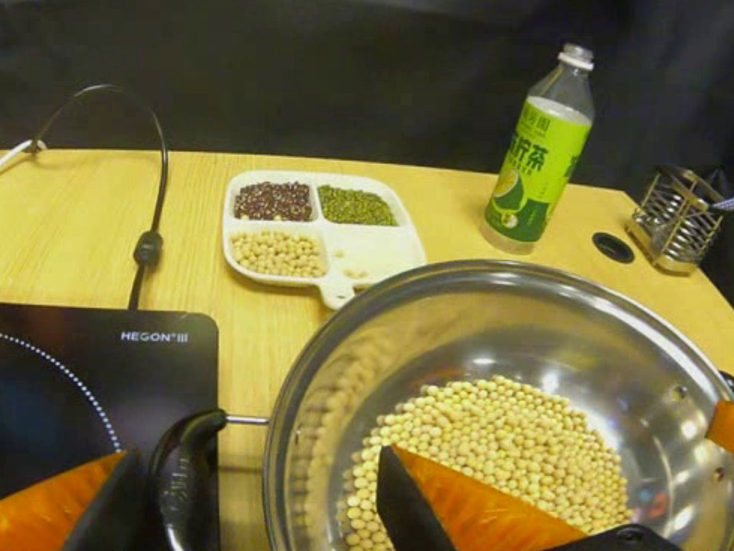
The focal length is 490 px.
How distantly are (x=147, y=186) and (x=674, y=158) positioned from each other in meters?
0.794

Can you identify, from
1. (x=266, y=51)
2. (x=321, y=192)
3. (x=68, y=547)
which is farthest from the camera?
(x=266, y=51)

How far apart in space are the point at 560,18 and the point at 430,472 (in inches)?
24.11

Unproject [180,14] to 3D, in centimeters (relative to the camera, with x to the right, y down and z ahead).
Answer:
(-18.4, -31.7, 41.0)

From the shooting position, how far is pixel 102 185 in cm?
37.6

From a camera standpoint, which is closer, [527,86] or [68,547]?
[68,547]

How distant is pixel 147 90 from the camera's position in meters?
0.456

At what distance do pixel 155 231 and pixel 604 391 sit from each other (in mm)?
312

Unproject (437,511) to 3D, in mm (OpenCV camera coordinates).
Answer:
(22, 71, 115)

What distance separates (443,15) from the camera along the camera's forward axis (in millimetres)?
481

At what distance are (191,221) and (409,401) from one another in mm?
230

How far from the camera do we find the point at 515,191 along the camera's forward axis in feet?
1.193

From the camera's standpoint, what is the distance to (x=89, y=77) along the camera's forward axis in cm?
42.3

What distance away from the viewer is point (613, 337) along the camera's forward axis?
257 millimetres

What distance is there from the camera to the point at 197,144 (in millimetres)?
519

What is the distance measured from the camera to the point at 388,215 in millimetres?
380

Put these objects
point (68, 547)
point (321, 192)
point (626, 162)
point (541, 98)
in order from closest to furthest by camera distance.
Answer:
point (68, 547), point (541, 98), point (321, 192), point (626, 162)

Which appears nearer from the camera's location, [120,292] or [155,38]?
[120,292]

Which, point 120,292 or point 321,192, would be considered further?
point 321,192

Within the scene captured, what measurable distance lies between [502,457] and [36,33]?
1.963ft

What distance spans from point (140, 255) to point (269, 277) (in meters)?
0.087

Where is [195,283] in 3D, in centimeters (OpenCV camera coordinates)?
(-11.0, 0.6, 29.6)

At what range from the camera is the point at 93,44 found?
0.399 m
